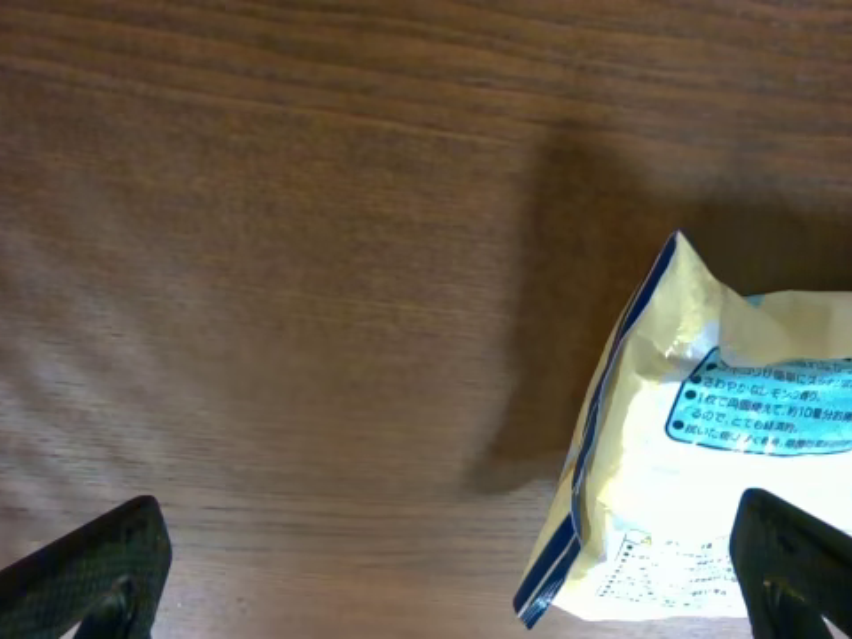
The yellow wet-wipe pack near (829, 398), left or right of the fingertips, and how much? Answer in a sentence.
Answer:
Measured sideways from the fingers, the position of the yellow wet-wipe pack near (829, 398) is 10.1 cm to the right.
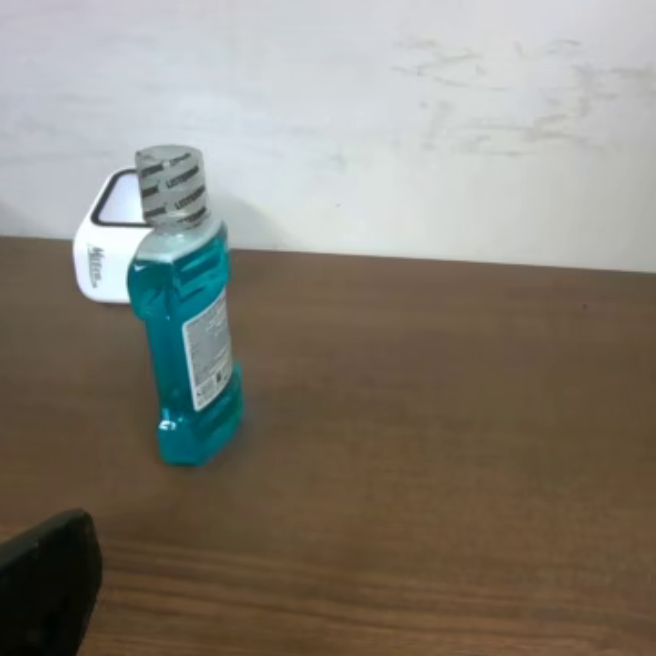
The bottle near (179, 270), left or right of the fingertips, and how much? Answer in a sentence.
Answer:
Measured sideways from the fingers, the position of the bottle near (179, 270) is 10.0 cm to the left.
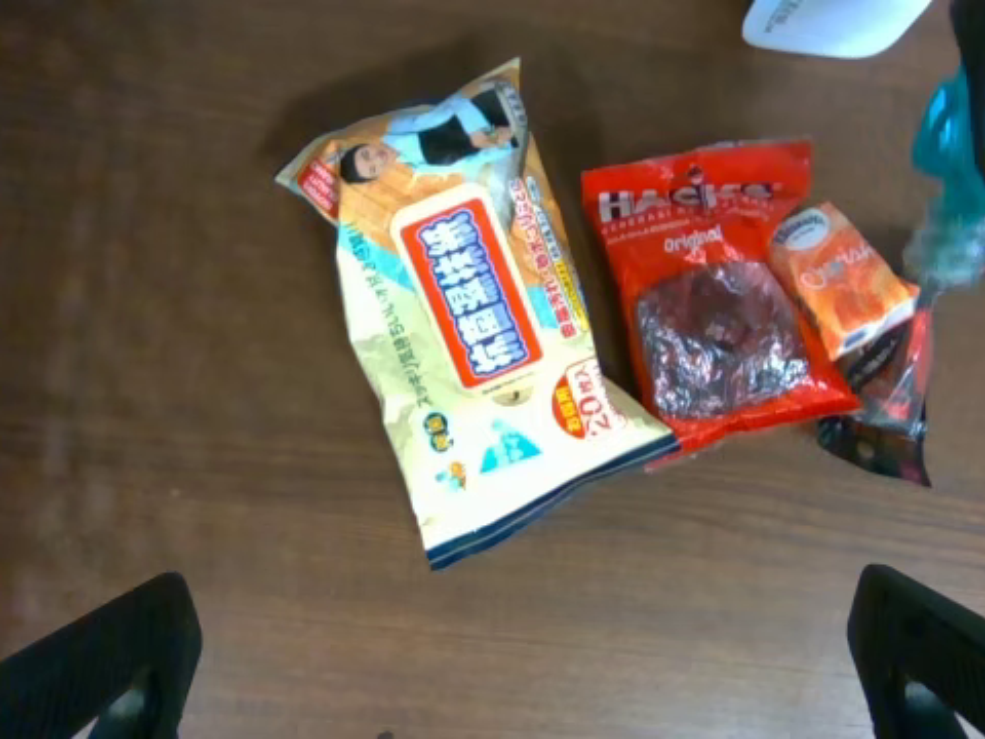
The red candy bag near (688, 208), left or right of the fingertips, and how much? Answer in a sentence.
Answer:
Measured sideways from the fingers, the position of the red candy bag near (688, 208) is 8.0 cm to the right.
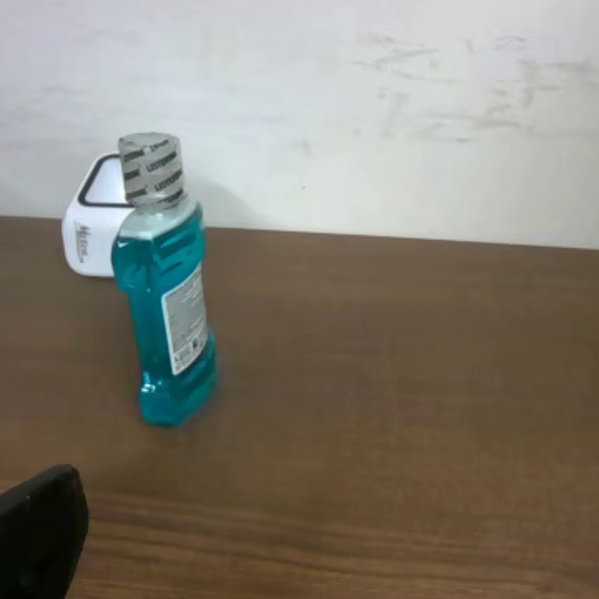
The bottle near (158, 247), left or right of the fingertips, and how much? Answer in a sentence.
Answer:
Measured sideways from the fingers, the position of the bottle near (158, 247) is 10.0 cm to the left.
